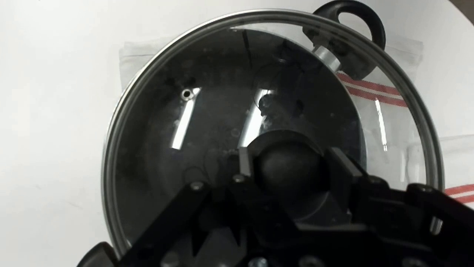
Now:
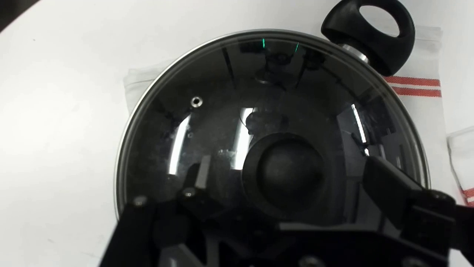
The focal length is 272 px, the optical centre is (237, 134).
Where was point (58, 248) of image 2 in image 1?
[44, 195]
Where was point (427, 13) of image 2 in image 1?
[414, 26]
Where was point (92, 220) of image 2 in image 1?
[77, 175]
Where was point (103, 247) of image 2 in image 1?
[84, 199]
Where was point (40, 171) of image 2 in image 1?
[34, 124]
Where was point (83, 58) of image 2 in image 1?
[84, 25]
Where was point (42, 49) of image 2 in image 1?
[45, 11]
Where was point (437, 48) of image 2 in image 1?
[417, 61]
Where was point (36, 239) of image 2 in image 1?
[25, 184]
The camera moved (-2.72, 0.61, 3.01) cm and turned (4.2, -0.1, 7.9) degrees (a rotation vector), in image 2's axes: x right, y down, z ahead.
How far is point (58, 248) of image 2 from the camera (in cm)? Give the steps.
Match in image 1: (44, 195)
Lens distortion: small
Without the rotation = (44, 195) rotated by (-4.2, 0.1, -7.9) degrees = (52, 243)
Disparity in x = 52 − 58 = -6 px, too small to triangulate
Depth ≈ 30.8 cm
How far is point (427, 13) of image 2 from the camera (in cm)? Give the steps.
Match in image 1: (414, 26)
Lens distortion: small
Without the rotation = (414, 26) rotated by (-4.2, 0.1, -7.9) degrees = (395, 26)
Disparity in x = 395 − 427 = -32 px
Pixels from centre = 395 − 237 = 158 px
Depth = (focal length × move right − pixels from centre × move ahead) / disparity = (272 × (-2.72) − 158 × 3.01) / (-32) = (-739.84 − 475.58) / (-32) = -1215.42 / (-32) = 38.0 cm
